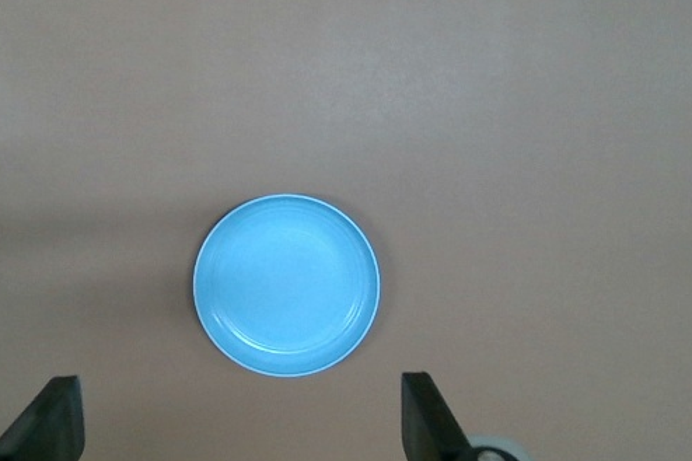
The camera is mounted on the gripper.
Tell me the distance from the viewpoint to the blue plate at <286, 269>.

In camera coordinates, the blue plate at <286, 269> has a depth of 58.7 cm.

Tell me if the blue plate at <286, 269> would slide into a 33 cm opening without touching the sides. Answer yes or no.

yes

